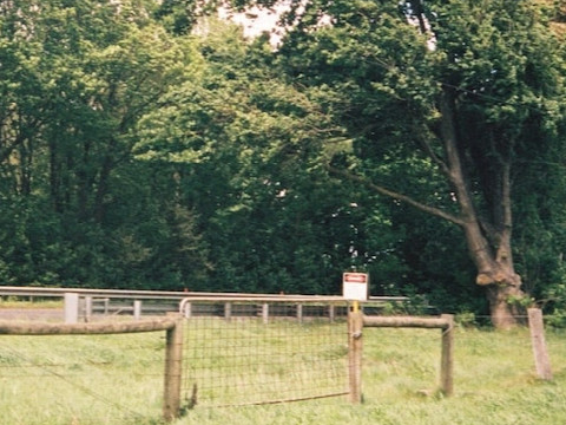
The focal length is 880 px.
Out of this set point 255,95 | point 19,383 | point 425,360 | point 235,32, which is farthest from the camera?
point 235,32

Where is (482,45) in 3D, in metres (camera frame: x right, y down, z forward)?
(6.89, -5.89, 31.46)

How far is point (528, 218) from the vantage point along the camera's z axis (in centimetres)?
3878

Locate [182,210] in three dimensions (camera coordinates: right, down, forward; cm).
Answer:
(-526, -11, 4531)

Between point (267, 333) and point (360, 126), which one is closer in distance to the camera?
point (267, 333)

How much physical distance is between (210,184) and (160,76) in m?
6.37

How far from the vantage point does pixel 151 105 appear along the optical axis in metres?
42.8

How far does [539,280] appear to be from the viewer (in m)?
40.3

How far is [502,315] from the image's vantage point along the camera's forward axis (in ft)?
111

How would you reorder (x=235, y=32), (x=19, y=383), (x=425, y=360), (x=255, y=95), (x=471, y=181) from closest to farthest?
(x=19, y=383) → (x=425, y=360) → (x=255, y=95) → (x=471, y=181) → (x=235, y=32)

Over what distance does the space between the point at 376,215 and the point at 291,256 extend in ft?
25.2

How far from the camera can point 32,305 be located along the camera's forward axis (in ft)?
109

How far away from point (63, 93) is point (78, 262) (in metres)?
8.25

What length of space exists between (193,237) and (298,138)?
14757 millimetres

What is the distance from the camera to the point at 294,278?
4545 cm

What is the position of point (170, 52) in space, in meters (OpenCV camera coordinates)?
(-5.51, -7.82, 42.12)

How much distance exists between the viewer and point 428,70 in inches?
1252

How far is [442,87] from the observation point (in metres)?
33.6

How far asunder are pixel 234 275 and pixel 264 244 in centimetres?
236

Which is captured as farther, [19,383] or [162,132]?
[162,132]

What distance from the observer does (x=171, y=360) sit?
1198 centimetres

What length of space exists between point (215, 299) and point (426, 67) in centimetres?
1129

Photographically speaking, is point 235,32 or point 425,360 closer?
point 425,360
